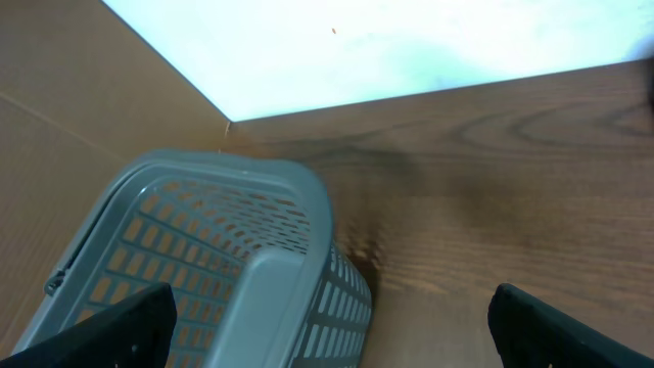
am i right that point (255,67) is further from camera than point (432,263) yes
Which is further into the scene, point (544,229) or point (64,123)? point (64,123)
Determine whether point (136,263) is located at a distance greater than 600 millimetres from the camera. no
If I'm looking through this camera, how far away is point (336,327)? Answer in mm. No need to be exact. Say it as you would aloud. three hundred seventeen millimetres
Point (192,187) is how far from the camera? Answer in mm. No need to be exact. Say it as you would aloud. three hundred ninety-three millimetres
